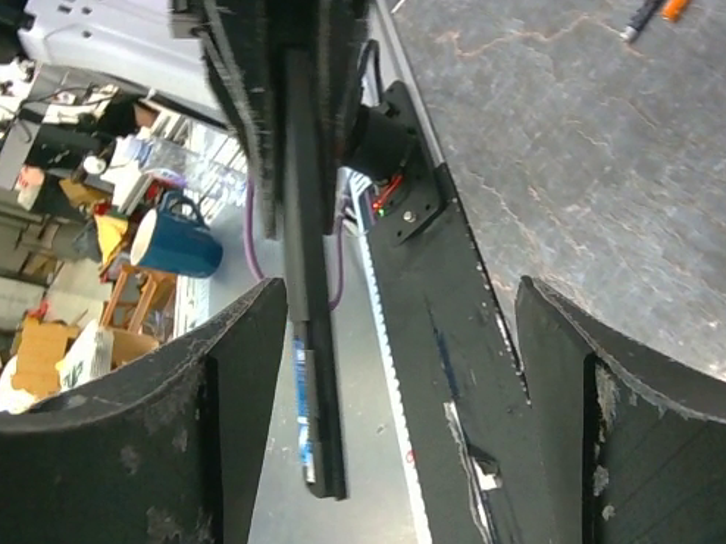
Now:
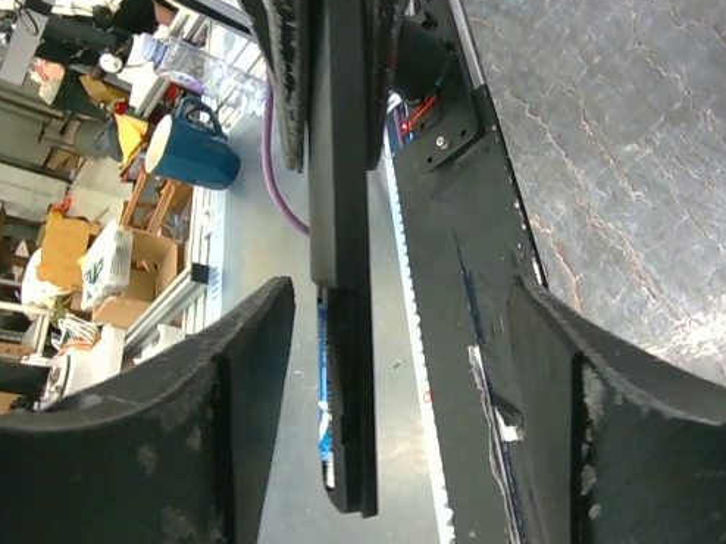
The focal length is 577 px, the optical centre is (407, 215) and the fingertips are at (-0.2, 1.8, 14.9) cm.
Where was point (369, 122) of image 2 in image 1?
[325, 197]
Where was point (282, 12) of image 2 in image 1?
[259, 124]
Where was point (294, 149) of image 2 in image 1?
[270, 221]
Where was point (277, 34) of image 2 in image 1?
[255, 140]
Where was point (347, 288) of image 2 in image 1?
[317, 318]
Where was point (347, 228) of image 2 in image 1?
[314, 270]
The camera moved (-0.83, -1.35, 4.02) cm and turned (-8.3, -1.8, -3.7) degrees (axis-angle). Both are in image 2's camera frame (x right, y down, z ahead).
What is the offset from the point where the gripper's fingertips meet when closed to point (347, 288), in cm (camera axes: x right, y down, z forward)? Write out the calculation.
In image 1: (317, 318)
Lens distortion: small
With the camera's turn undone = (317, 318) rotated by (8.3, 1.8, 3.7) degrees = (333, 228)
Parallax in y = 228 - 288 = -60 px
Pixels from centre = 228 - 215 = 13 px
Depth = (focal length * move down - pixels from centre * move ahead) / parallax = (577 * (-1.35) - 13 * 4.02) / (-60) = (-778.95 - 52.26) / (-60) = -831.21 / (-60) = 13.9 cm
Right of the camera = (x - centre x) * depth / focal length = (347 - 407) * 13.9 / 577 = -1.4 cm
Down from the camera = (y - centre y) * depth / focal length = (288 - 215) * 13.9 / 577 = 1.8 cm
Offset = (right, down, depth) - fingertips = (-1.4, 1.8, 13.9) - (-0.2, 1.8, 14.9) = (-1.2, 0.0, -1.0) cm
Would closing now pinch that exact spot? yes
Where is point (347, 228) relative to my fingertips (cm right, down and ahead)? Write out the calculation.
In image 1: (314, 270)
Lens distortion: small
With the camera's turn undone = (314, 270) rotated by (8.3, 1.8, 3.7) degrees = (332, 181)
Parallax in y = 181 - 228 = -47 px
Pixels from centre = 181 - 215 = -34 px
Depth = (focal length * move down - pixels from centre * move ahead) / parallax = (577 * (-1.35) - (-34) * 4.02) / (-47) = (-778.95 - (-136.68)) / (-47) = -642.27 / (-47) = 13.7 cm
Right of the camera = (x - centre x) * depth / focal length = (347 - 407) * 13.7 / 577 = -1.4 cm
Down from the camera = (y - centre y) * depth / focal length = (228 - 215) * 13.7 / 577 = 0.3 cm
Offset = (right, down, depth) - fingertips = (-1.4, 0.3, 13.7) - (-0.2, 1.8, 14.9) = (-1.2, -1.5, -1.2) cm
Would closing now pinch that exact spot? no
